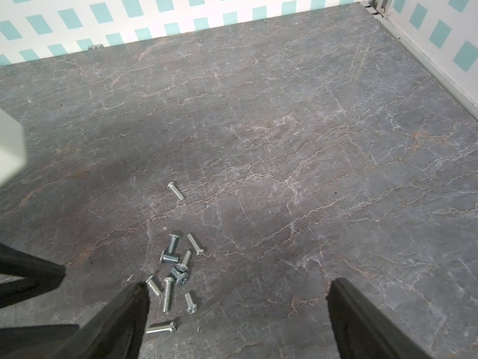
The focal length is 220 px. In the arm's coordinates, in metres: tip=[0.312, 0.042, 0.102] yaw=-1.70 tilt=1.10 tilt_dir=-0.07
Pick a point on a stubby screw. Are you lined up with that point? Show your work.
Stubby screw: pixel (172, 187)
Where the gripper would land if lowered vertically: (251, 321)
Offset right in the image ≈ -0.079 m
Offset up in the image ≈ 0.111 m
Image right, in the arm's axes = (cos(yaw), sin(yaw)) = (cos(-1.70), sin(-1.70)) = (-0.129, -0.992)
Image up, in the arm's axes = (-sin(yaw), cos(yaw)) = (0.992, -0.129)
Move = offset right × image right + offset up × image up = -0.079 × (-0.129, -0.992) + 0.111 × (0.992, -0.129) = (0.120, 0.064) m
Target = tip + move = (0.312, 0.042) + (0.120, 0.064) = (0.432, 0.106) m
Length of the move = √(0.120² + 0.064²) = 0.136 m
Lined up (within 0.02 m)? 0.136 ≥ 0.02, so no
